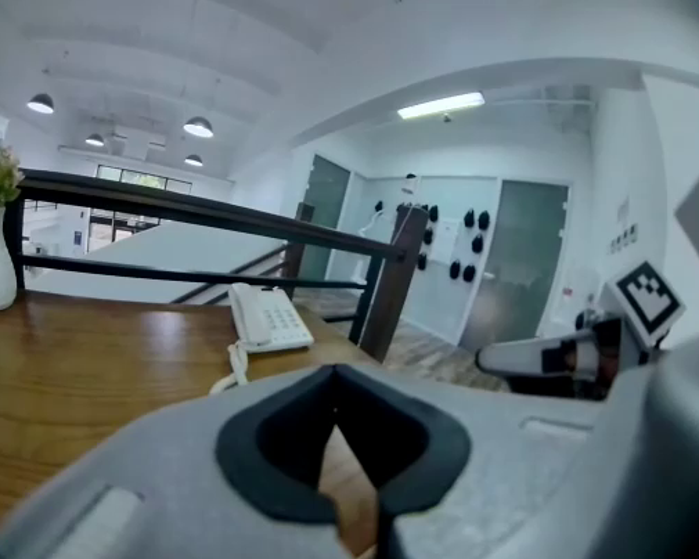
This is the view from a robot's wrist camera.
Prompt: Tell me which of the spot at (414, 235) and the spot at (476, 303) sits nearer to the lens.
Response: the spot at (414, 235)

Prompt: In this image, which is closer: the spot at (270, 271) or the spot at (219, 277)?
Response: the spot at (219, 277)

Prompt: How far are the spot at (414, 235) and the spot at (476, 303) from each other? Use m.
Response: 2.17 metres

